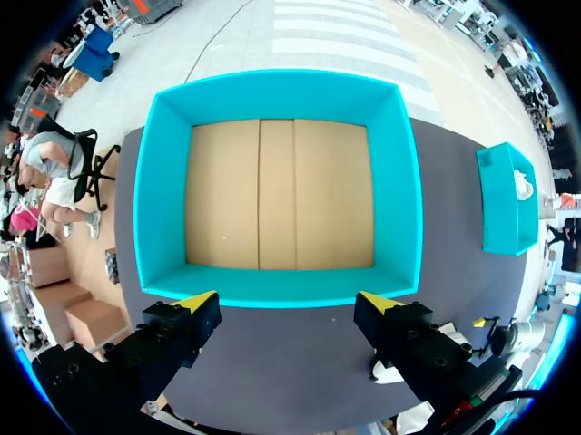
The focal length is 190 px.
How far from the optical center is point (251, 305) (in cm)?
19.8

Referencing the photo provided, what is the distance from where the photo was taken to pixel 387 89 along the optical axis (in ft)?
0.676

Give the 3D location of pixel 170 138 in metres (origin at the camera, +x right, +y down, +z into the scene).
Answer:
(-0.202, -0.143, 0.259)

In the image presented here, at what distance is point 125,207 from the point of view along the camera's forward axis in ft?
1.092

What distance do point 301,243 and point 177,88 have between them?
331 millimetres

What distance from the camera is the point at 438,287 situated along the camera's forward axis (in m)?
0.342

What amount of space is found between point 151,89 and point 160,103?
422 millimetres

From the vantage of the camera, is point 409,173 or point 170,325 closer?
point 170,325

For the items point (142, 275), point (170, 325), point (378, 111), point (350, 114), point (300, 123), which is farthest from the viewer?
point (300, 123)

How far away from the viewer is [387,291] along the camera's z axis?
20.6 cm

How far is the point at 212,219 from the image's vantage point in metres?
0.331

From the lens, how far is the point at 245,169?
330mm

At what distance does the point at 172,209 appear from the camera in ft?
0.937

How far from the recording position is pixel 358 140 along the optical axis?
0.333 metres

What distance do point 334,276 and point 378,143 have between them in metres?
0.241

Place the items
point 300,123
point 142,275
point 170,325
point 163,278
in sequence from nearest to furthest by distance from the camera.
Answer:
point 170,325 < point 142,275 < point 163,278 < point 300,123

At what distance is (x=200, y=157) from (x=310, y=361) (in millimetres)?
483

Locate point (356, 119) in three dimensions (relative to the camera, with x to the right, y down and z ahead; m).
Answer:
(0.128, -0.195, 0.311)

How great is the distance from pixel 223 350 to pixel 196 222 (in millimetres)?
283

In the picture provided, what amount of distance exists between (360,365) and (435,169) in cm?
49.5

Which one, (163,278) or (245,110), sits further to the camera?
(245,110)

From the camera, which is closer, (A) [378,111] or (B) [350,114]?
(A) [378,111]

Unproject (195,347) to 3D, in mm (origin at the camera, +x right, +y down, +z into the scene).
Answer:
(-44, 60, 69)
